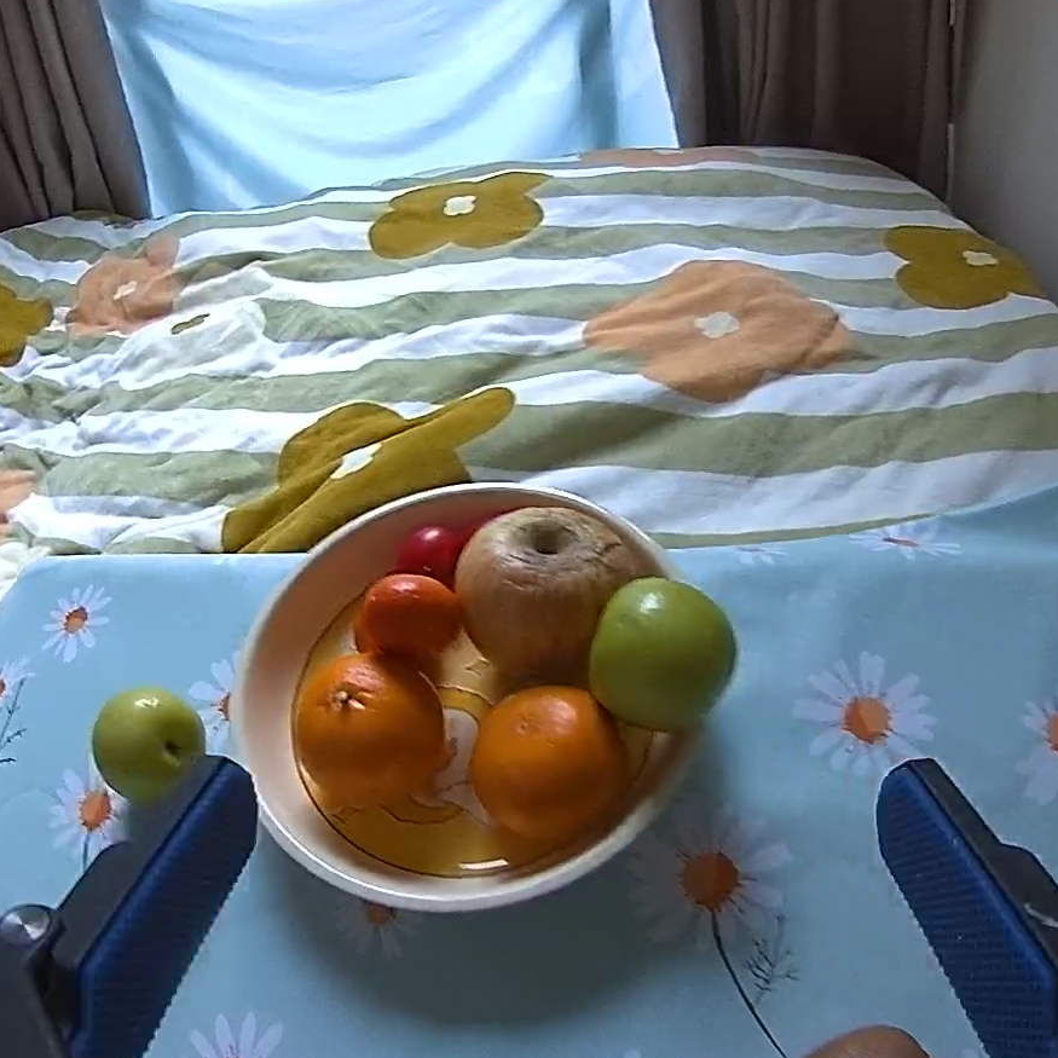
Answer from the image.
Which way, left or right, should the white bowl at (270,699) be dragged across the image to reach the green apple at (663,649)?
right
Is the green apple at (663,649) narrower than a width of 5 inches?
yes
